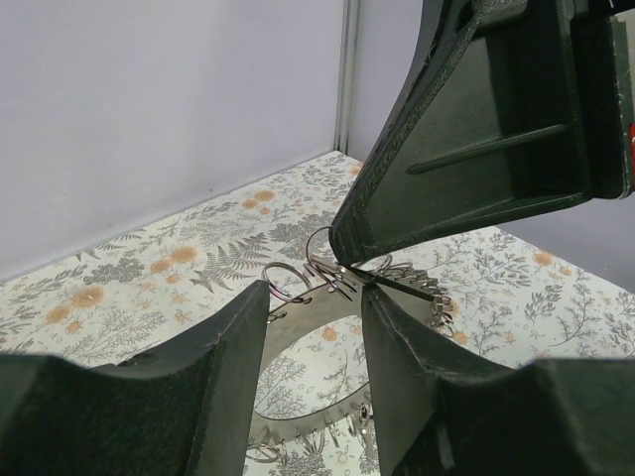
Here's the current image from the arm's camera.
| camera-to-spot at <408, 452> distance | 3.0 inches |
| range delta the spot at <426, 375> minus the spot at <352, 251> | -2.3 inches |
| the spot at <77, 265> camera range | 23.3 inches |
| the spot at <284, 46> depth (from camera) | 28.8 inches |
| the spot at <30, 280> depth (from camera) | 22.2 inches |
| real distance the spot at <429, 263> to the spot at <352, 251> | 20.8 inches |
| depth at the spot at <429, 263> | 24.6 inches |
